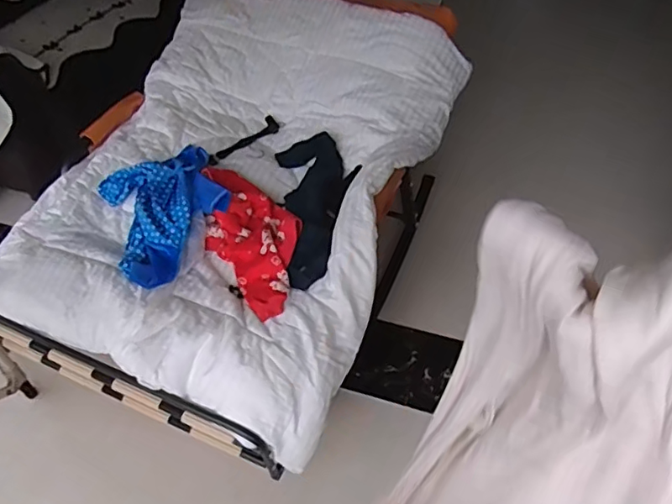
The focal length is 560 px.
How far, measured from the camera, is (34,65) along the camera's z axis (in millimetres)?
1990

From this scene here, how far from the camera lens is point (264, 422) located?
3.829ft

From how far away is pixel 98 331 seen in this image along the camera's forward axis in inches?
49.62

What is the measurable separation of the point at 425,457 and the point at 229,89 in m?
1.48

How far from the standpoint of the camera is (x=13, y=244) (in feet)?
4.66

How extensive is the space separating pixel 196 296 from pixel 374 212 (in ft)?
1.51

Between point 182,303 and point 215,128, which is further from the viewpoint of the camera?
point 215,128

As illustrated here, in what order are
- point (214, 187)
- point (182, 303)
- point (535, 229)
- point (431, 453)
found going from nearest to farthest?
point (535, 229) < point (431, 453) < point (182, 303) < point (214, 187)

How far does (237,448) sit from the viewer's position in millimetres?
1253

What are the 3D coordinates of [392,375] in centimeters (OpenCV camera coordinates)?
(16.0, 35.0, 159.5)

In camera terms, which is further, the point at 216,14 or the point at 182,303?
the point at 216,14

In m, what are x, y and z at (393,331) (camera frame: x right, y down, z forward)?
(0.167, 0.230, 1.637)

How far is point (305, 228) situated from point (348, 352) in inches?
12.68

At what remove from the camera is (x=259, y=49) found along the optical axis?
5.856ft

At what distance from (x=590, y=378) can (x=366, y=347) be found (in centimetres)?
127.6

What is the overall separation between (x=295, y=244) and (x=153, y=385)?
0.45 metres

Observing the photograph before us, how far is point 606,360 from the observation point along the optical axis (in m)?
0.34

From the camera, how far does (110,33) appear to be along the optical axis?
239.2cm

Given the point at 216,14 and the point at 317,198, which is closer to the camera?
the point at 317,198

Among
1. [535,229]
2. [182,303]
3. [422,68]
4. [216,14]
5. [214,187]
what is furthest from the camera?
[216,14]

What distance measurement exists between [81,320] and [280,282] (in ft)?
1.54

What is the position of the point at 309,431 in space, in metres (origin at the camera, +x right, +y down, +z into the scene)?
(-0.057, 0.384, 1.206)

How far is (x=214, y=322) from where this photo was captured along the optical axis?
124.7 centimetres
